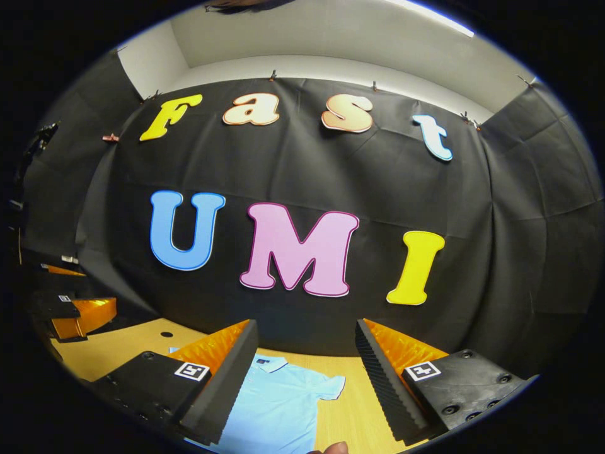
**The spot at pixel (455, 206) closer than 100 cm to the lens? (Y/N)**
Y

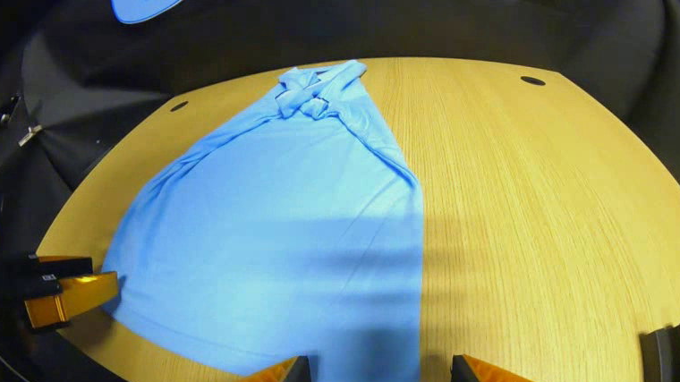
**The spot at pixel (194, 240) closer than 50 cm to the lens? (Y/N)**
Y

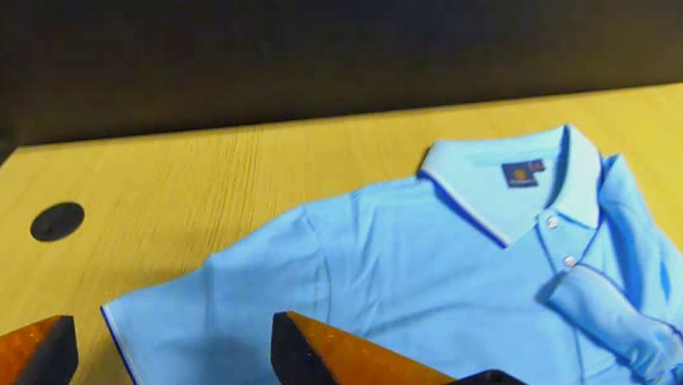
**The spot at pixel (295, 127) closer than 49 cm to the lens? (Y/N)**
Y

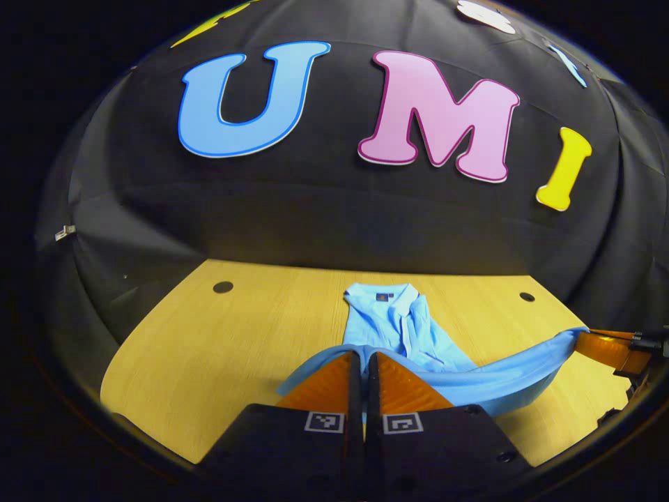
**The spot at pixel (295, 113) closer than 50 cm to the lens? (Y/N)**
Y

